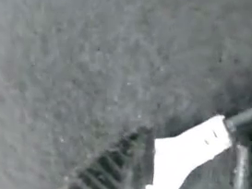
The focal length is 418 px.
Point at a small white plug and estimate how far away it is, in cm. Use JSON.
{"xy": [180, 170], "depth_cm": 11.6}
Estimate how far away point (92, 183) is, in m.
0.099
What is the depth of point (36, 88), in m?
0.127
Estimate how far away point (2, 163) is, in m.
0.144
